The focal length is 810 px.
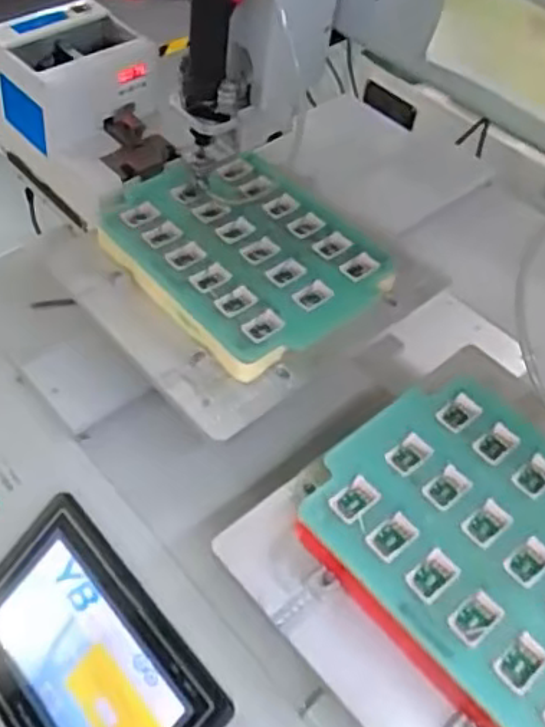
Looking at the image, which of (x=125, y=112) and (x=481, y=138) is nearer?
(x=125, y=112)

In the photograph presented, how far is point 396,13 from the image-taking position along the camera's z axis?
1.880 ft

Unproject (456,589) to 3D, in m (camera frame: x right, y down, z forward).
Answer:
(0.108, 0.133, 0.520)

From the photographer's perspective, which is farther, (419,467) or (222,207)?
(222,207)

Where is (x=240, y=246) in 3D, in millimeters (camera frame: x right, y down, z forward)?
(-27, -99, 680)

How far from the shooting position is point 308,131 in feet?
3.214

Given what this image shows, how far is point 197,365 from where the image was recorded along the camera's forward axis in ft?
2.071

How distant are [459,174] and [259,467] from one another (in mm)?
443

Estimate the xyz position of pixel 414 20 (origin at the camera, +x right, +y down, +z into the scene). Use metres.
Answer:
(0.102, -0.245, 0.566)

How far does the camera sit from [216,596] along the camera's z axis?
0.598 m

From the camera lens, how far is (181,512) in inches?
25.05

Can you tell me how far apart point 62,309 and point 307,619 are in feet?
1.180

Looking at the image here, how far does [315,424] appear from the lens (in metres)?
0.709

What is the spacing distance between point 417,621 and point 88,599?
24.3 centimetres

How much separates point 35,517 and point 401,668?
0.302 metres

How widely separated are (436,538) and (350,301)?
0.205 meters

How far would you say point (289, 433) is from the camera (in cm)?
69.7

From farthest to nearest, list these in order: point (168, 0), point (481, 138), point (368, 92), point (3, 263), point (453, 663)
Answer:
point (168, 0) → point (368, 92) → point (481, 138) → point (3, 263) → point (453, 663)

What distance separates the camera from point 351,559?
0.531 meters

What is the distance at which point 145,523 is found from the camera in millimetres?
632

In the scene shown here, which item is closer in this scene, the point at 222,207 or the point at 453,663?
the point at 453,663

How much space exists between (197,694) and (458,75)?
455 mm

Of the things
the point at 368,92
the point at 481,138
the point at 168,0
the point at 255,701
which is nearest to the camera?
the point at 255,701
